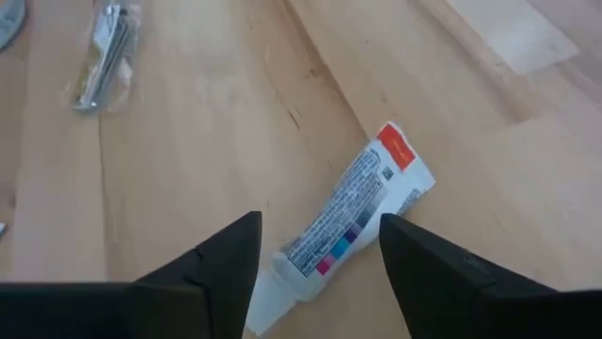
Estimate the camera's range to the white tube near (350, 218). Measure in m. About 0.119 metres.
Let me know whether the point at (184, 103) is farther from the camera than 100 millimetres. Yes.
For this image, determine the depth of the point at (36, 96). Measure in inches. About 7.6 inches.
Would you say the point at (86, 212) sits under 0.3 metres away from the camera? Yes.
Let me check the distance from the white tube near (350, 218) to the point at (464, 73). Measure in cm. About 11.5 centimetres.
